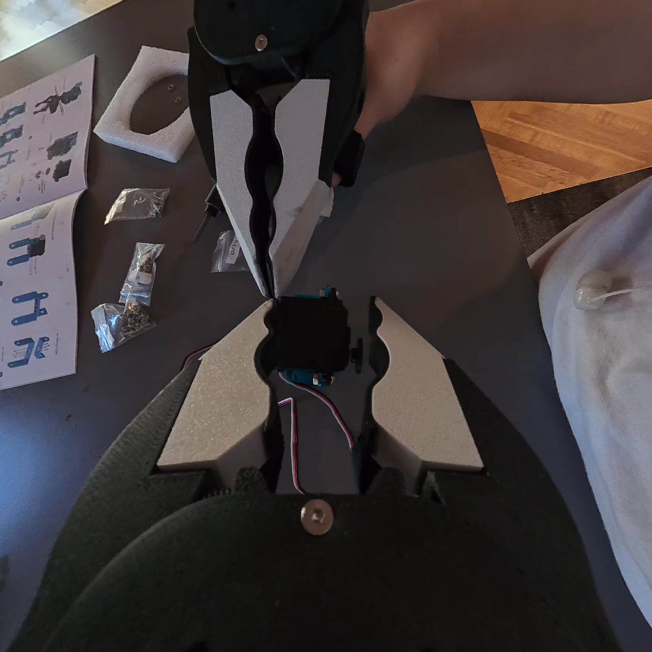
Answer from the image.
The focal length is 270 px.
Question: Compute the depth of the point at (650, 419) in camera coordinates. (in cm)
Answer: 11.6 cm.

Question: Which is more close to camera, the point at (217, 243) or the point at (540, 221)?
Answer: The point at (217, 243).

Question: Distance of the point at (260, 274) from camera < 10 cm?
Answer: No.

Question: Tell me the distance from the camera to the point at (377, 291). (in cm)
Answer: 20.9 cm.

Question: So how far away from us is the point at (105, 15) in this picture? (in cm)
Answer: 36.8 cm.

Question: how far away is the point at (12, 277) from the camera in this shot
(in cm)
Answer: 28.8 cm.

Question: Tell me the distance between the point at (260, 274) and the point at (650, 419). (in cm)
Answer: 19.0 cm.

